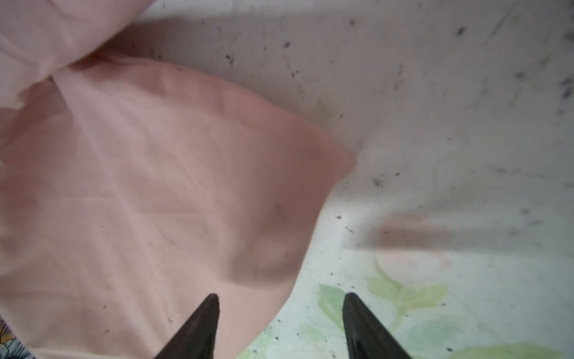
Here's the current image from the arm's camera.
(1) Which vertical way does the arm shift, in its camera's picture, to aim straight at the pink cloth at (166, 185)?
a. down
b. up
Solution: b. up
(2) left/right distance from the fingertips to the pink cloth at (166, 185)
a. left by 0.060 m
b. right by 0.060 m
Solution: a. left by 0.060 m
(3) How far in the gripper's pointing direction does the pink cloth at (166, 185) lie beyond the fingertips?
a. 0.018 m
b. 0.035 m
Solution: b. 0.035 m
